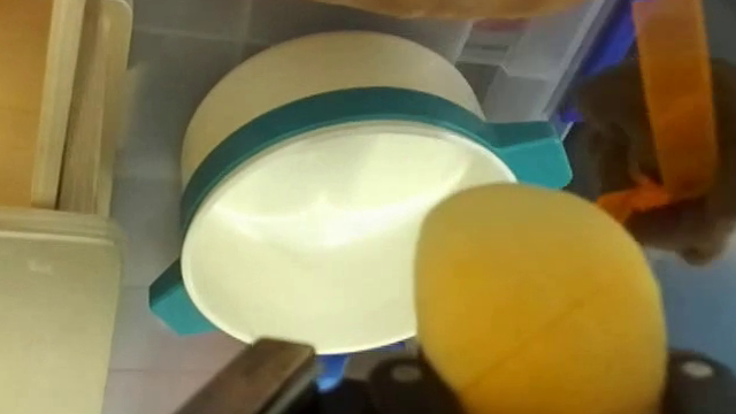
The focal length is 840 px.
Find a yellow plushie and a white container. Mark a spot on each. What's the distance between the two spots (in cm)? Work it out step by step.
Yellow plushie: at (543, 344), depth ≈ 12.6 cm
White container: at (339, 133), depth ≈ 25.7 cm
Difference in the image plane ≈ 6.0 cm
Depth difference = 25.7 − 12.6 = 13.1 cm
Straight-line distance = √(difference in the image plane² + depth difference²) = √(6.0² + 13.1²) = 14.4 cm
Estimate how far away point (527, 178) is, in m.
0.29
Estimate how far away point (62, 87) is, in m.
0.19
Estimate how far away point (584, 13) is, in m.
0.31
